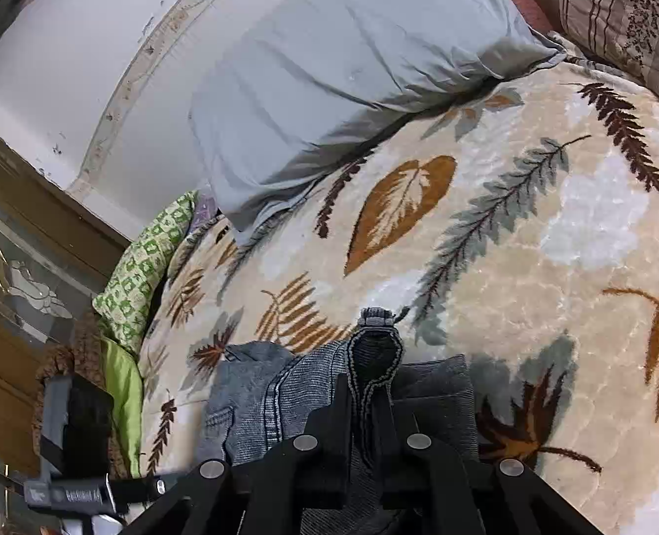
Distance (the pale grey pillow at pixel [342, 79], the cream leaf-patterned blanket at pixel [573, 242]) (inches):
14.2
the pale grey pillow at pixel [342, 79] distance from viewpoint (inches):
14.7
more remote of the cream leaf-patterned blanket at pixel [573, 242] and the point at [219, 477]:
cream leaf-patterned blanket at pixel [573, 242]
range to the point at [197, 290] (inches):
23.0
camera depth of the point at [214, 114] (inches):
19.7
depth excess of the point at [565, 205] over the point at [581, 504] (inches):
4.3
